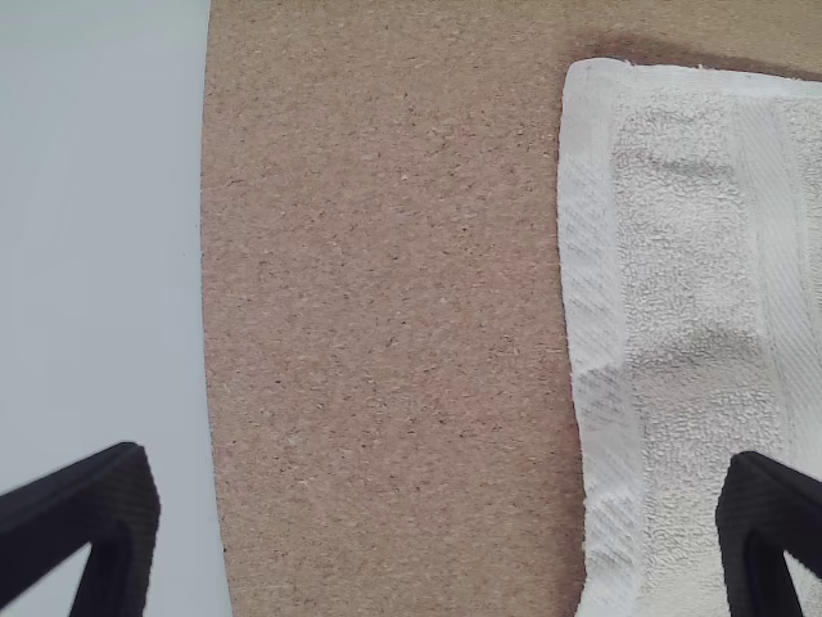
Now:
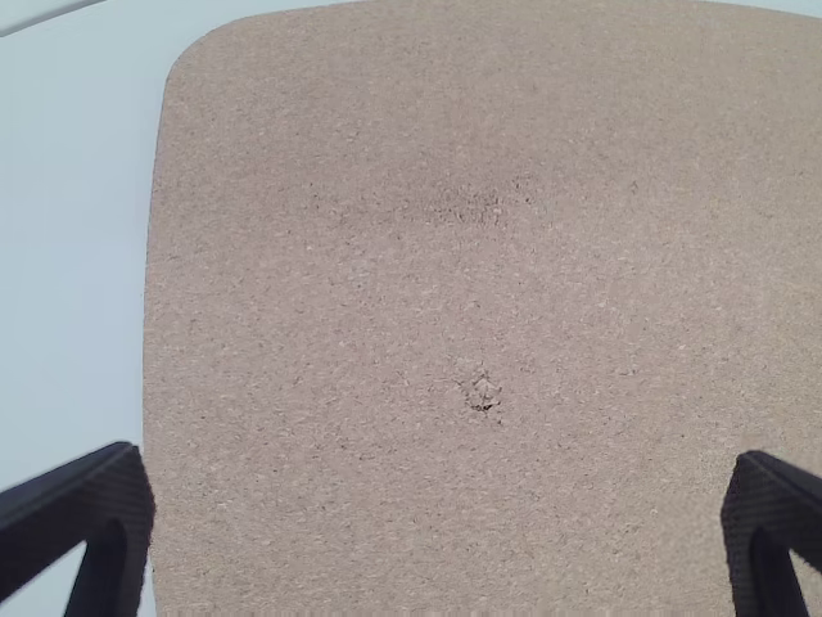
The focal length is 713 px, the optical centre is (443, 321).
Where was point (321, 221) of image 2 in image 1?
[419, 145]
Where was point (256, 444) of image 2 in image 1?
[341, 415]
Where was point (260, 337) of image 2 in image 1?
[345, 288]
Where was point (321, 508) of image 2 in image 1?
[415, 489]
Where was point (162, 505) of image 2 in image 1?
[231, 482]
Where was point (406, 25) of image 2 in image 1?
out of view
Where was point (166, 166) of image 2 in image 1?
[220, 63]
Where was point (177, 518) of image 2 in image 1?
[251, 496]
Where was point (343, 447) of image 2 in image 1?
[442, 423]
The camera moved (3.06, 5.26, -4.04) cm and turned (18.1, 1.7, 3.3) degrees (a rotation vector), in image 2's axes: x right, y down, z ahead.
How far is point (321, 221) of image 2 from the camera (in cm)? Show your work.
Same point in image 1: (419, 145)
Lens distortion: small
Corrected for the turn = (419, 145) rotated by (-18.1, -1.7, -3.3) degrees = (395, 376)
Shift in y = 376 − 221 = 155 px
Pixels from centre = 376 − 321 = 55 px
Depth = (focal length × move down − pixels from centre × move ahead) ÷ shift = (713 × 5.26 − 55 × (-4.04)) ÷ 155 = (3750.38 − (-222.2)) ÷ 155 = 3972.58 ÷ 155 = 25.6 cm
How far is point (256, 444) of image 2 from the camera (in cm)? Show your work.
Same point in image 1: (341, 415)
Lens distortion: too large to triangulate
Depth by eye ≈ 23.2 cm
